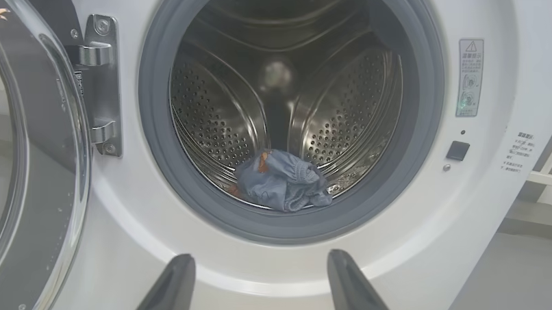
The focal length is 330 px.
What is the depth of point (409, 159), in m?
0.381
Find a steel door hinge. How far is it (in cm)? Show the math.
Location: (92, 55)
Endpoints: (90, 15), (96, 145)
Size in the image = sqrt((96 - 90)^2 + (145 - 15)^2) = 130 px
Physical size ≈ 11.8 cm
Depth = focal length * physical size / size in the image = 330 * 11.8 / 130 = 30.0 cm
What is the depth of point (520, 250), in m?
1.147
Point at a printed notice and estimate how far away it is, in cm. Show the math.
Location: (470, 45)
Endpoints: (468, 116), (472, 39)
Size in the image = sqrt((472 - 468)^2 + (116 - 39)^2) = 77 px
Physical size ≈ 7.8 cm
Depth = focal length * physical size / size in the image = 330 * 7.8 / 77 = 33.4 cm
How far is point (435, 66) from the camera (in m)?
0.331
